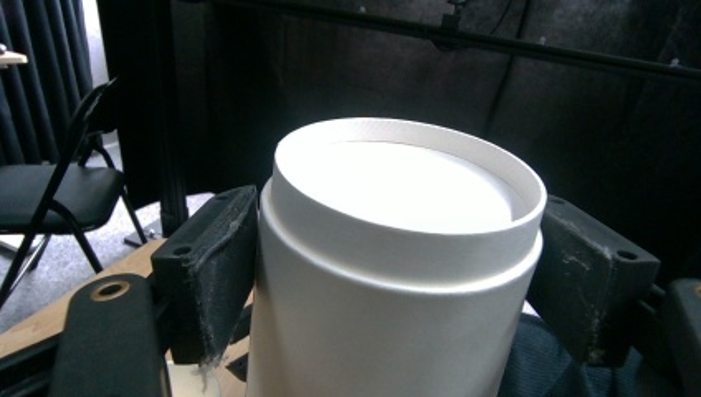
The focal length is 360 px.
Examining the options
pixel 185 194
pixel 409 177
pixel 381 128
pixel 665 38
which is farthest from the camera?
pixel 185 194

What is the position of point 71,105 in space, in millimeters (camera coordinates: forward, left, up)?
(2008, 1572, 533)

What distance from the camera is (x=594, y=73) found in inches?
38.51

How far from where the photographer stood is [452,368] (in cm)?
7.2

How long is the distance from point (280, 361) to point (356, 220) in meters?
0.040

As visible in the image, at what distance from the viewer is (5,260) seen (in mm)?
1369

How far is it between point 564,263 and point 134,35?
1.459 meters

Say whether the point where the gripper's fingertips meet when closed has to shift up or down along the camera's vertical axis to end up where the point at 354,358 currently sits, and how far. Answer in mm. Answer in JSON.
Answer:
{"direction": "down", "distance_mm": 24}

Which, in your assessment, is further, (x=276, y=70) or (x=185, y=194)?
(x=185, y=194)

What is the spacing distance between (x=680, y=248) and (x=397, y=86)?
3.262ft

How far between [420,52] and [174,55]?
35.61 inches

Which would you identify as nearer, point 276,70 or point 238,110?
point 276,70

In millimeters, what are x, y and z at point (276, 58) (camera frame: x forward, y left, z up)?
(1276, 263, 501)

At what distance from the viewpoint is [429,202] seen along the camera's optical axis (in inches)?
3.17

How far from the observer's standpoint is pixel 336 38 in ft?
3.889

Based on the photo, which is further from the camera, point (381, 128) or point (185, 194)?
point (185, 194)

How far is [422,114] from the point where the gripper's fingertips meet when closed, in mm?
1153

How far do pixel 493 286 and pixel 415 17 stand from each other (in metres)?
1.167

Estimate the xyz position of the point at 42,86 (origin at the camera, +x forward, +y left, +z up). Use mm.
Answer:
(1864, 1614, 590)

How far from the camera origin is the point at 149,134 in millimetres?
1374

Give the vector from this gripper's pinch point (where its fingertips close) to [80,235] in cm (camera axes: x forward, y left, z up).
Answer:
(83.2, 72.8, -8.8)

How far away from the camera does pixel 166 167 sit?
1.444 m

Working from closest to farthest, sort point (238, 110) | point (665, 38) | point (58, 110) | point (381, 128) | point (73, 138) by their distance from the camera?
point (381, 128)
point (73, 138)
point (665, 38)
point (238, 110)
point (58, 110)

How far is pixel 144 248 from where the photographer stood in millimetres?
625

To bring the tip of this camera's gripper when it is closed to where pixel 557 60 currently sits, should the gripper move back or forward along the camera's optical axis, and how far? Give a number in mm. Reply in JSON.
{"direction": "forward", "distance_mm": 832}

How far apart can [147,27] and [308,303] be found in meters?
1.438

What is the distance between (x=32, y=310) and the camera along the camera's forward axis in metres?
1.191
